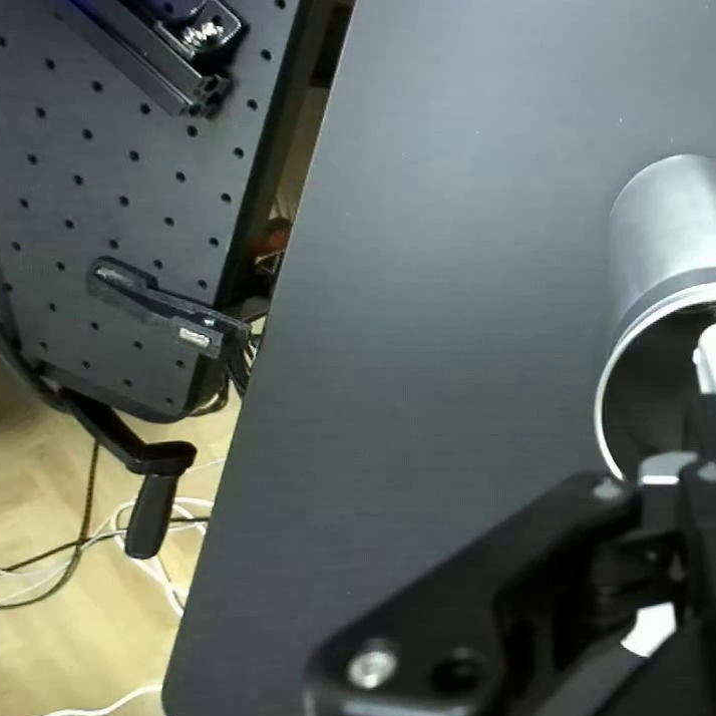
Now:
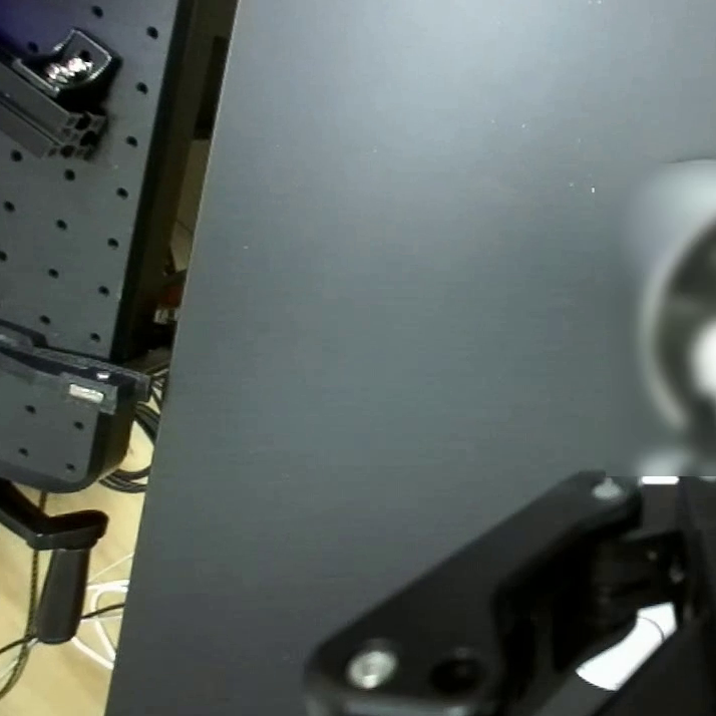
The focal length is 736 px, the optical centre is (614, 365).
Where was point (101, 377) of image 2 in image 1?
[208, 323]
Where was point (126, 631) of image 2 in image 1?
[205, 554]
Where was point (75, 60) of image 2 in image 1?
[208, 24]
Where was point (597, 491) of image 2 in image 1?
on the gripper
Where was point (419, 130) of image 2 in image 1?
[521, 117]
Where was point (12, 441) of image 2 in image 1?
[118, 372]
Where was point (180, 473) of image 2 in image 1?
[267, 416]
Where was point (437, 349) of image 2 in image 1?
[516, 325]
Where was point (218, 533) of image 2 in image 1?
[296, 474]
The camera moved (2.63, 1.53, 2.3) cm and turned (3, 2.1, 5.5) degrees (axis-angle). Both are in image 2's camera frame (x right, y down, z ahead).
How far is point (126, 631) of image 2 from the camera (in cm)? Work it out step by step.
Same point in image 1: (205, 554)
Lens distortion: small
With the camera's turn undone = (205, 554) rotated by (-3, -2.1, -5.5) degrees = (185, 642)
Parallax in x = 185 − 126 = 59 px
Pixels from centre = 185 − 614 = -429 px
Depth = (focal length × move right − pixels from centre × move ahead) ÷ parallax = (736 × 2.63 − (-429) × 2.3) ÷ 59 = (1935.68 − (-986.7)) ÷ 59 = 2922.38 ÷ 59 = 49.5 cm
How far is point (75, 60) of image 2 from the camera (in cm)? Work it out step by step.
Same point in image 1: (208, 24)
Lens distortion: small
With the camera's turn undone = (208, 24) rotated by (-3, -2.1, -5.5) degrees = (152, 104)
Parallax in x = 152 − 75 = 77 px
Pixels from centre = 152 − 614 = -462 px
Depth = (focal length × move right − pixels from centre × move ahead) ÷ parallax = (736 × 2.63 − (-462) × 2.3) ÷ 77 = (1935.68 − (-1062.6)) ÷ 77 = 2998.28 ÷ 77 = 38.9 cm
